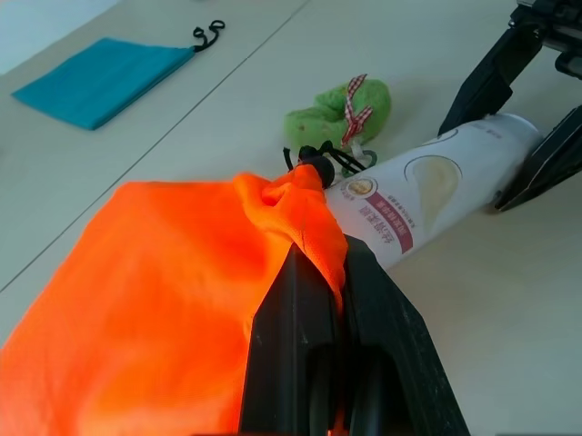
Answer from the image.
**Question:** Give me the range from the camera to pixel (371, 204).
**Answer:** 0.150 metres

**Question:** What's the camera's distance to pixel (262, 340)?
**Answer:** 0.062 metres

**Question:** What's the range from the camera to pixel (354, 301)?
**Answer:** 0.066 metres

**Question:** For this image, is pixel (272, 163) less than 0.5 metres away from the camera?
**Answer:** yes

**Question:** Camera-to-pixel (525, 178) range?
**Answer:** 0.167 metres

**Question:** what is distance of pixel (94, 21) to the camera
**Answer:** 0.582 metres

**Question:** how far between pixel (371, 204) and pixel (332, 270)
**Answer:** 0.085 metres

